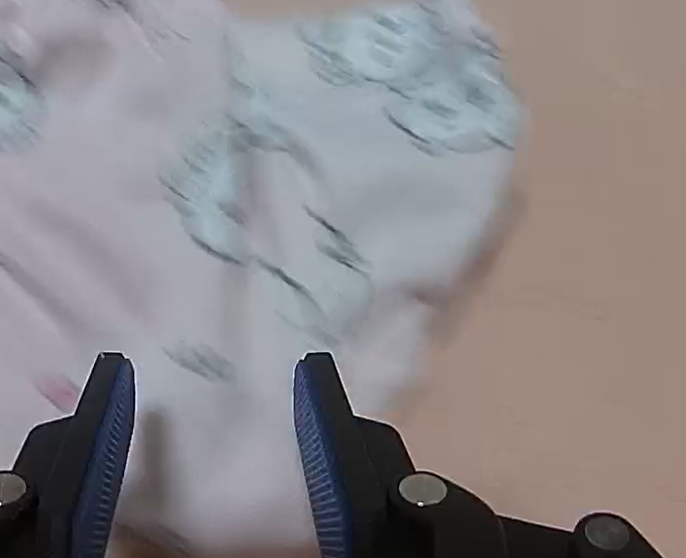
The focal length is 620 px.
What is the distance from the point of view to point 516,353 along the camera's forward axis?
0.21m

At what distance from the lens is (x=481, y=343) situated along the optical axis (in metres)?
0.21

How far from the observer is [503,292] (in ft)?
0.73

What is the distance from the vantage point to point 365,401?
0.634ft

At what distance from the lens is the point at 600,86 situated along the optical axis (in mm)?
269

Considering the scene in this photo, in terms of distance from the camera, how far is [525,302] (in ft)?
0.73

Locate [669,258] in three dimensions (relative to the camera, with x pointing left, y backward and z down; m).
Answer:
(-0.139, -0.239, -0.004)

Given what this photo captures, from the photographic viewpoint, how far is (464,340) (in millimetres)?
213

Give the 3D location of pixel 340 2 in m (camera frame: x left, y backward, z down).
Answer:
(-0.002, -0.263, -0.124)

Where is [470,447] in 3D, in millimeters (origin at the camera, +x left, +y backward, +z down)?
(-43, -200, 56)

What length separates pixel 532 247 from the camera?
0.23 meters

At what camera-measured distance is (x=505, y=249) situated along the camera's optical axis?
0.23 meters

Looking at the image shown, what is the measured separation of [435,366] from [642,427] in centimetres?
8.6
